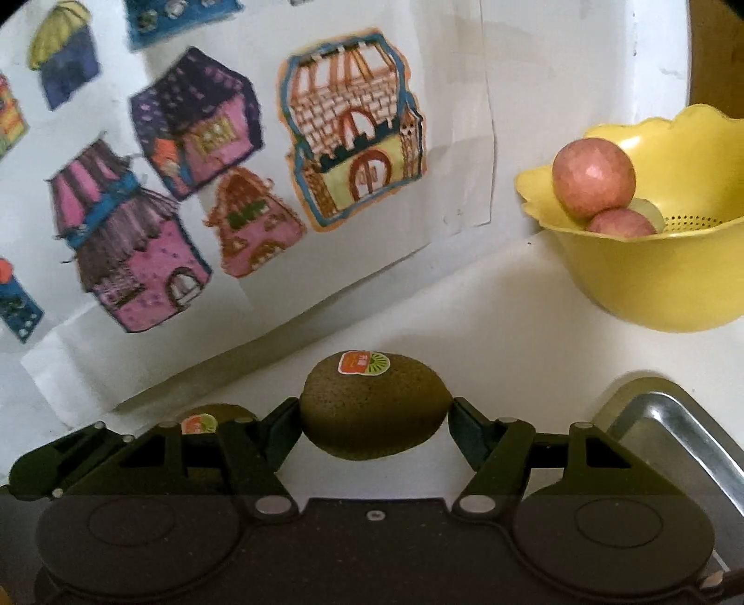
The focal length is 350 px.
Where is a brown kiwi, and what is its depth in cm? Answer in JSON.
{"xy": [357, 417], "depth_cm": 10.5}
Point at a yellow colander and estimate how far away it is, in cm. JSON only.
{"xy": [667, 292], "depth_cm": 13.0}
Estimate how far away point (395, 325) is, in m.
0.242
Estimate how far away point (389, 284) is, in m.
0.243
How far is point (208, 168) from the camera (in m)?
0.143
